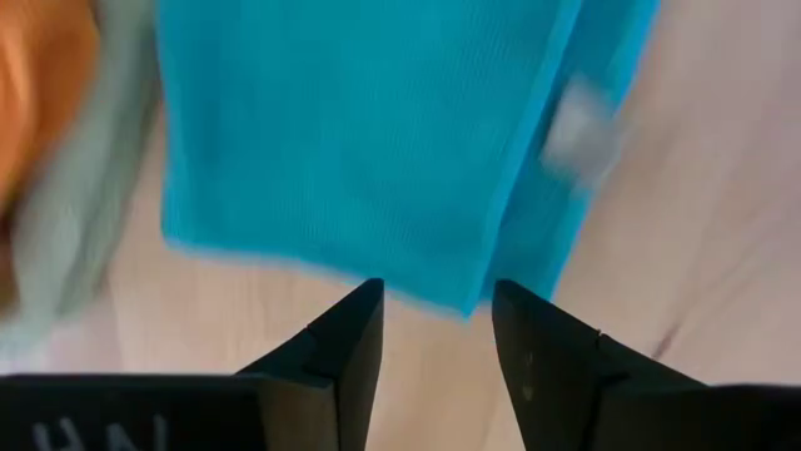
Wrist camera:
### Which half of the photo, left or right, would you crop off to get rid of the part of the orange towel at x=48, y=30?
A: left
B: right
A

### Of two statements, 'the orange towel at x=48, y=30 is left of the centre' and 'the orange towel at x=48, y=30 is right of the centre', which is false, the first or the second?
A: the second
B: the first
A

